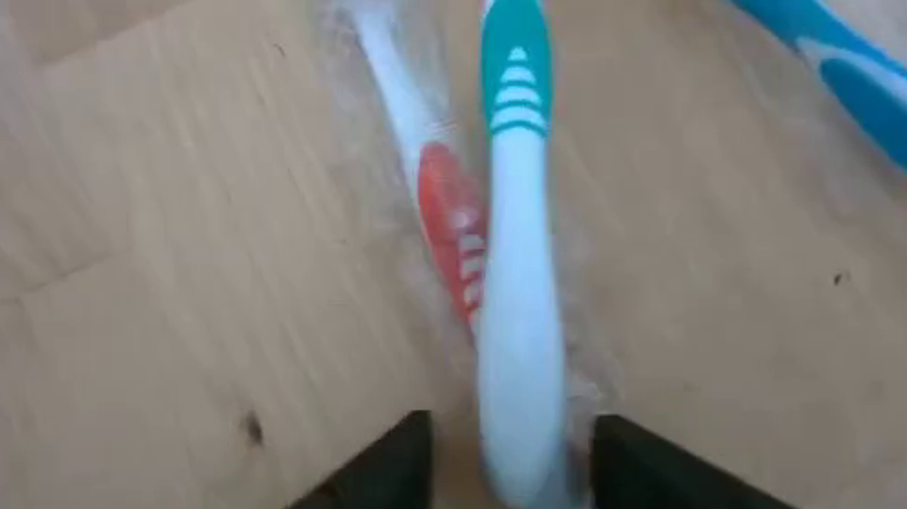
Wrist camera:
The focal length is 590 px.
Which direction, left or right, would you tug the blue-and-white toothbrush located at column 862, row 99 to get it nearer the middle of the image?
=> Left
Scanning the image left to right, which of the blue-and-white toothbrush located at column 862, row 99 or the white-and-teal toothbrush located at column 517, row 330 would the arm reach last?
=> The blue-and-white toothbrush
